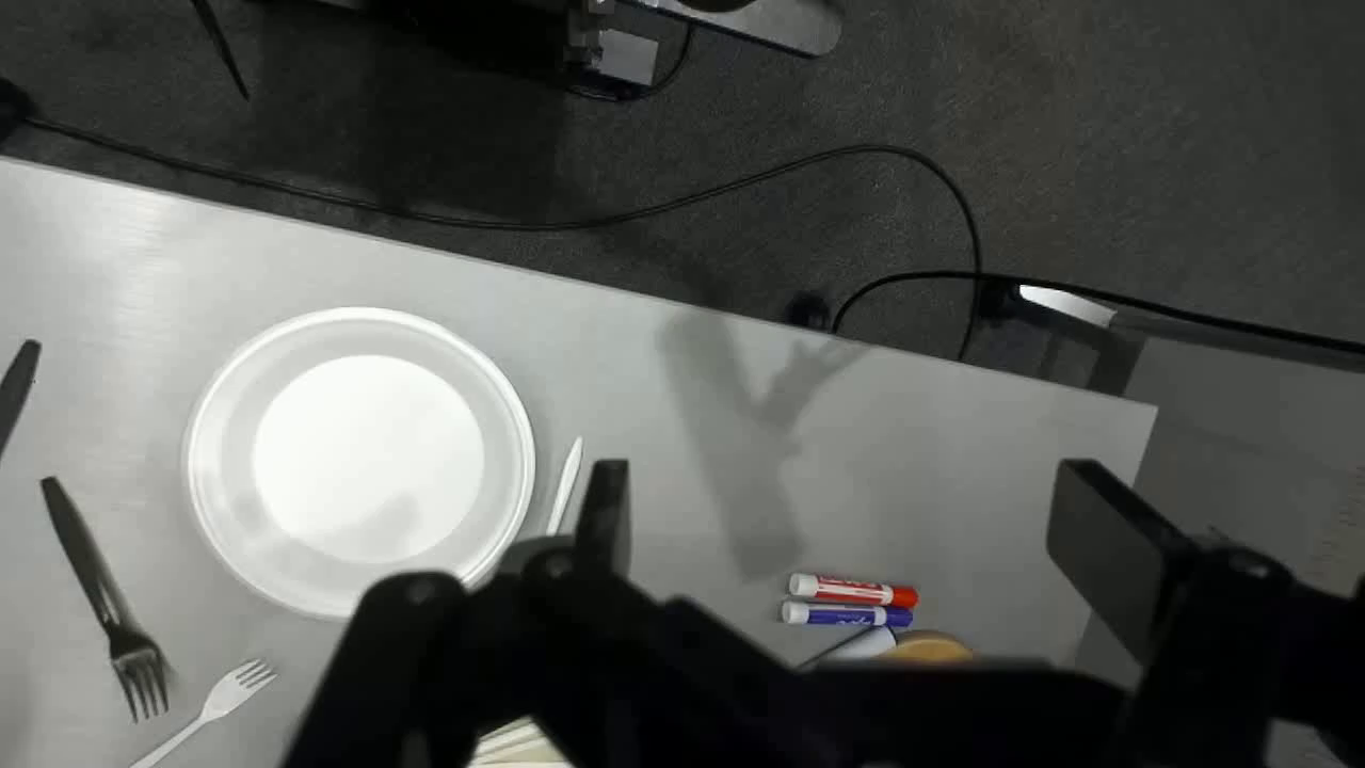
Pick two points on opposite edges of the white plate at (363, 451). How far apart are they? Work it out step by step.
Real size ≈ 22.2 cm
Edges: (191, 497), (526, 418)
Apparent size = √((526 - 191)² + (497 - 418)²) = 344 px
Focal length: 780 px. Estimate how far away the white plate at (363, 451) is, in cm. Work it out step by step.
Distance from the camera = focal length × real size / apparent size = 780 × 22.2 / 344 = 50.3 cm
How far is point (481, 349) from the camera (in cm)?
55.9
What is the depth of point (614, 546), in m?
0.13
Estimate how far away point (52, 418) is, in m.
0.50
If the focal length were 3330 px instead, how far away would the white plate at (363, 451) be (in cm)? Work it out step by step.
Distance from the camera = focal length × real size / apparent size = 3330 × 22.2 / 344 = 214.9 cm
